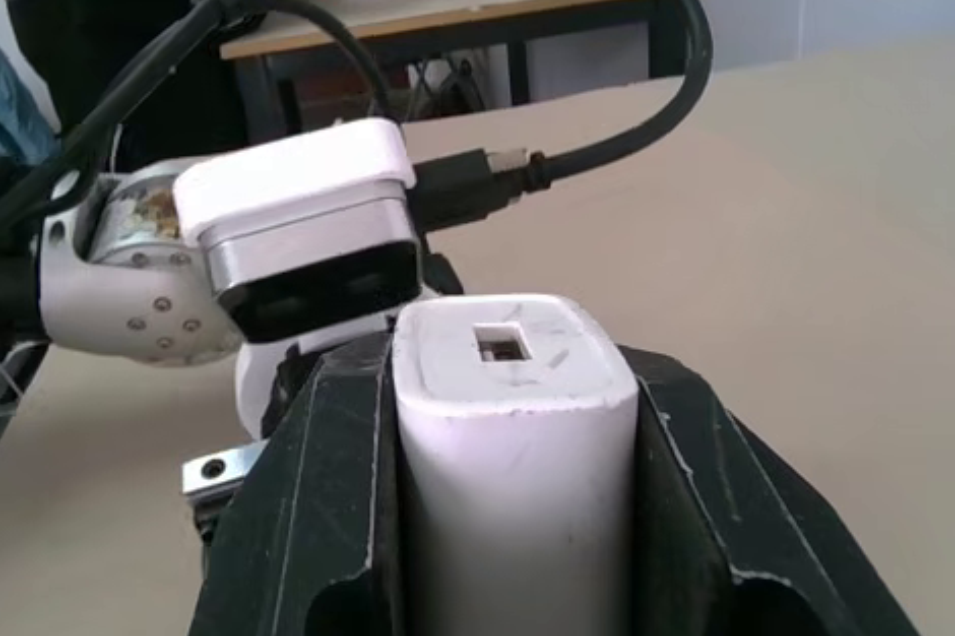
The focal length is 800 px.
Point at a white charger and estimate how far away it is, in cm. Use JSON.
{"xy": [508, 470], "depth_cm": 7.0}
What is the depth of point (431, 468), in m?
0.070
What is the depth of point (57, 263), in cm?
25.9
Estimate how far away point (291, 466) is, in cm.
6.7
